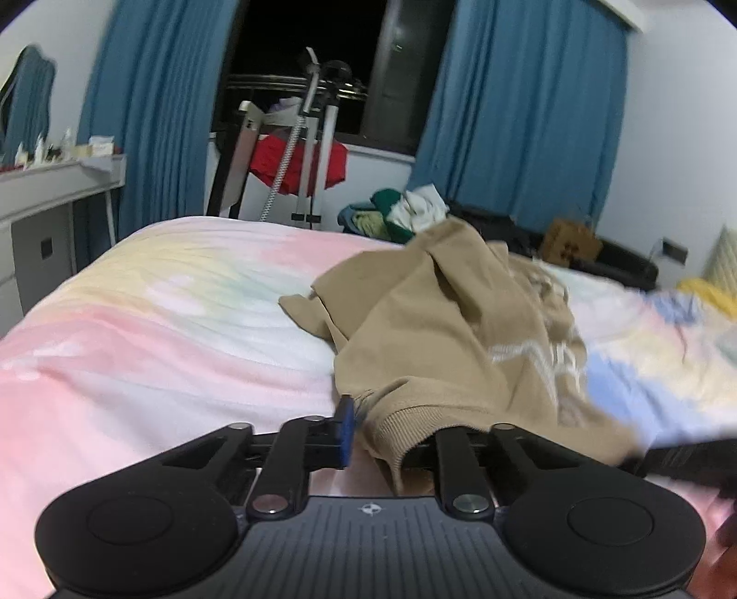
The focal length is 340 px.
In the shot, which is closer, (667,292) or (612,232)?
(667,292)

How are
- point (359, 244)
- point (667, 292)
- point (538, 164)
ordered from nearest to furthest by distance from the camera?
point (359, 244) → point (667, 292) → point (538, 164)

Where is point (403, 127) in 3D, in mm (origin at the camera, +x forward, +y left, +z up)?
(1662, -175, 1072)

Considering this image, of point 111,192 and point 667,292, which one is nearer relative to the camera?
point 667,292

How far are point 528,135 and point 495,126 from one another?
0.720ft

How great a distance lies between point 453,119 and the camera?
146.5cm

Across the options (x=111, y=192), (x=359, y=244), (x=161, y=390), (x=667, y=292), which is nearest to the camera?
(x=161, y=390)

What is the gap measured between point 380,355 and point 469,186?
170.7 centimetres

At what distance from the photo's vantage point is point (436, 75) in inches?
60.25

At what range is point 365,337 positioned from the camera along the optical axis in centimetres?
23.7

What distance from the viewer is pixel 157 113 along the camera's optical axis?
1215 mm

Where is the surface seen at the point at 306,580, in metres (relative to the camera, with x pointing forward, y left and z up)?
(0.043, 0.010, -0.040)

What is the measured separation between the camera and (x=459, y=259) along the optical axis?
28.7 centimetres

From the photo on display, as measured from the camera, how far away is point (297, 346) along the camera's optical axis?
28.9cm

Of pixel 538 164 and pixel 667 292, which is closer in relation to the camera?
pixel 667 292

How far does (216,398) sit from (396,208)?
124.1 centimetres

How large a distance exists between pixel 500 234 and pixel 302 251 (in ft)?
3.52

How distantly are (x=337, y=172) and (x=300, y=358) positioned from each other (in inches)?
47.96

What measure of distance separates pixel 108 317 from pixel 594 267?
149.6 cm

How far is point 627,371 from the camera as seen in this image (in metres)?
0.37

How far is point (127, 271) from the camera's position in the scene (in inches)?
13.36

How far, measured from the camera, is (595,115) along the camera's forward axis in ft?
4.95

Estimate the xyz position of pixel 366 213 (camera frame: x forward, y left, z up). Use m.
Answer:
(1.473, 0.023, 0.489)
